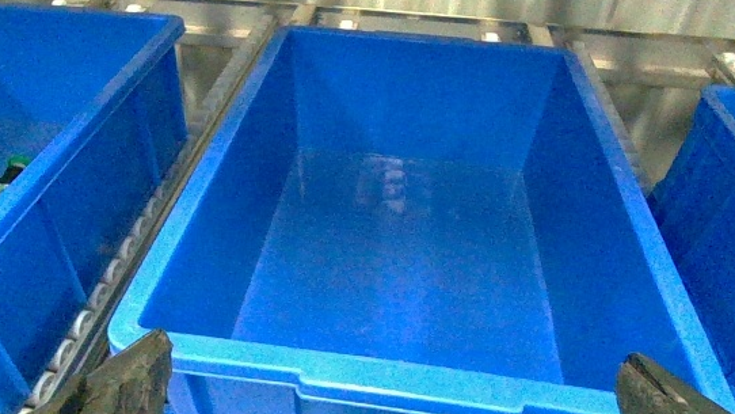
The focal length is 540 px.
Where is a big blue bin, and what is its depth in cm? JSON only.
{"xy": [404, 273], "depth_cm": 59.6}
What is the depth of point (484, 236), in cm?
64.5
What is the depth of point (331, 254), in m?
0.617
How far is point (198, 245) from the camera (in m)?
0.425
